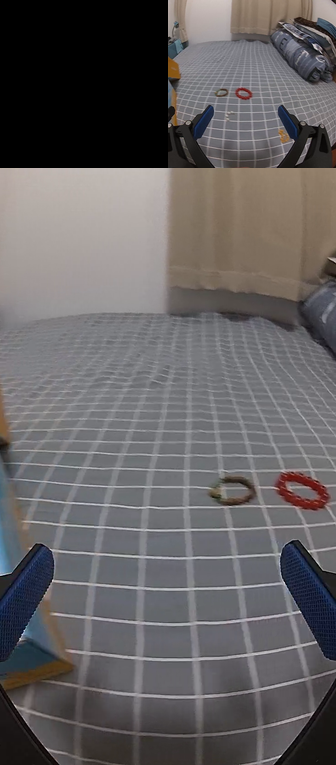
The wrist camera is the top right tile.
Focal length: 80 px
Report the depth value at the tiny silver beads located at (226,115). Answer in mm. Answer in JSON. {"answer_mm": 270}
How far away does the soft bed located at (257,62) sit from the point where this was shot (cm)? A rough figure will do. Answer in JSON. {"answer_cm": 67}
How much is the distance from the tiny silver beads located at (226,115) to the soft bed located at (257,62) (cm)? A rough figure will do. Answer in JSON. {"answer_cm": 52}
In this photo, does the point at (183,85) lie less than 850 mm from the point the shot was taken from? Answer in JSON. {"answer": true}
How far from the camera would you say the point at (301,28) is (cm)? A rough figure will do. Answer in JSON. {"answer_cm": 53}
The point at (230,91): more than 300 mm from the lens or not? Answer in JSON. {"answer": true}
